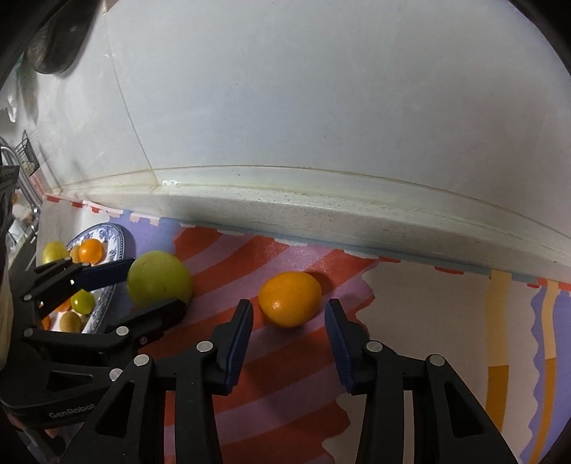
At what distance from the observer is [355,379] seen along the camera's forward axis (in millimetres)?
65

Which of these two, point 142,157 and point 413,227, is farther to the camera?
point 142,157

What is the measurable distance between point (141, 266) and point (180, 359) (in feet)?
0.273

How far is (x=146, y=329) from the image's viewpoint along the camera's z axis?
91 millimetres

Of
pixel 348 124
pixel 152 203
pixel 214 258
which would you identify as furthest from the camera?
pixel 152 203

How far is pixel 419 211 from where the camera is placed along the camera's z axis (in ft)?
0.401

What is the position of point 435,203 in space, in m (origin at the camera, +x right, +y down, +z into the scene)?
(0.094, -0.027, 0.116)

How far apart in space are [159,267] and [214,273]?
0.156ft

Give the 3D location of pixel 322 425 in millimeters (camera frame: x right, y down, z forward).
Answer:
(18, 98, 89)

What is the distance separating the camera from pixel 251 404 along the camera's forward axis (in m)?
0.101

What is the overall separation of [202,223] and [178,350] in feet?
0.368

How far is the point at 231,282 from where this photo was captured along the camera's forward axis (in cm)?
15.6

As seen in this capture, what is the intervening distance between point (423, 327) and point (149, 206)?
0.890 feet

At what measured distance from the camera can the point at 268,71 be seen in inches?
3.63

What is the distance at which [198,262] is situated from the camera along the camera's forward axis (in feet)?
0.562

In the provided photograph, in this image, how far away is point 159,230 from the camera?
19.8 centimetres

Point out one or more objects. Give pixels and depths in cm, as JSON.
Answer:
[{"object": "small orange fruit", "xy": [290, 298], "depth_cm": 11.7}, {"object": "colourful striped mat", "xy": [285, 392], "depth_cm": 10.4}]

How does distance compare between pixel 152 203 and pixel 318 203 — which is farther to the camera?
pixel 152 203
